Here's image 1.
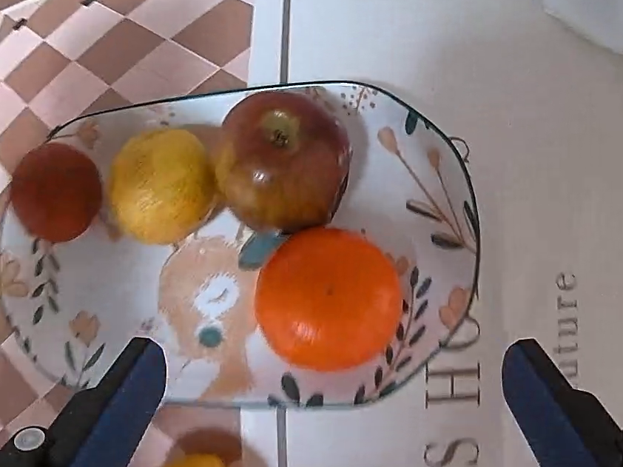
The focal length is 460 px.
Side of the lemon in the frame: left.
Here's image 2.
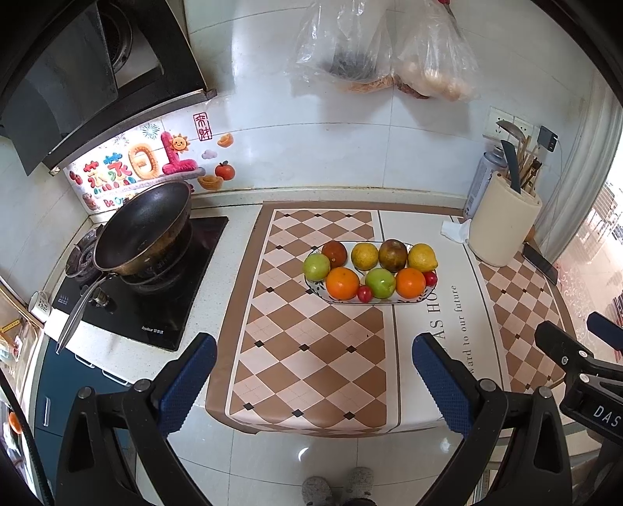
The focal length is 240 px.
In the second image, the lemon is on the right.
